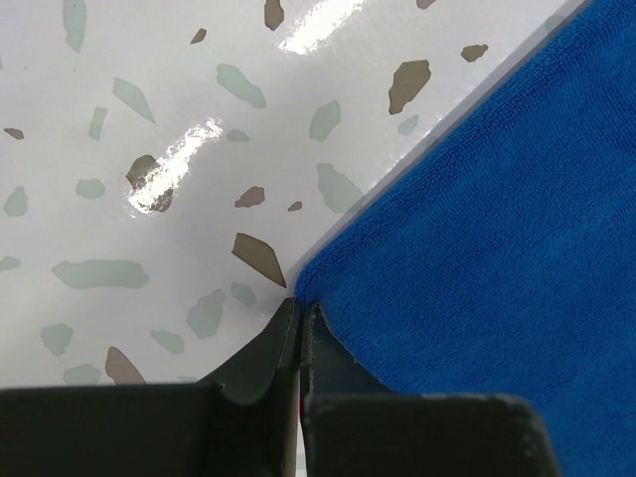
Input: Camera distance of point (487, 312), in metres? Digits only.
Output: 0.157
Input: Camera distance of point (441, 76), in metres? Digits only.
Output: 0.127
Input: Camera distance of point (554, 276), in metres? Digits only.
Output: 0.154
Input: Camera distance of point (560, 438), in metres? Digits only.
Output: 0.187
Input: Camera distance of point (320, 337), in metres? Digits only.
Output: 0.102
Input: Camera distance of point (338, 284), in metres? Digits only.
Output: 0.147
